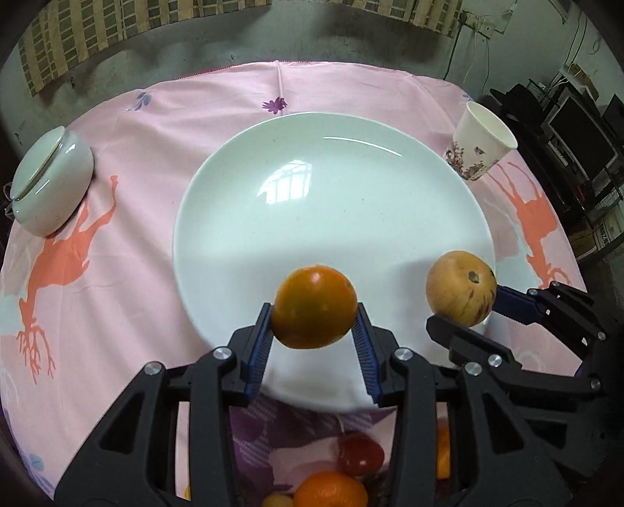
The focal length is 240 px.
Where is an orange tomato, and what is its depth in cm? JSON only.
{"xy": [315, 309], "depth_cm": 9.8}
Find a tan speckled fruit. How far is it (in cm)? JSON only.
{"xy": [460, 282], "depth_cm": 11.1}
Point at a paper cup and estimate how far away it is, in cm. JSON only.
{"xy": [482, 139], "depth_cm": 17.7}
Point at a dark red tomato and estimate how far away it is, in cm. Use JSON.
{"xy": [351, 449], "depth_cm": 10.7}
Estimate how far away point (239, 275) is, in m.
0.165
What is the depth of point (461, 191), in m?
0.198
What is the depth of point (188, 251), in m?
0.146
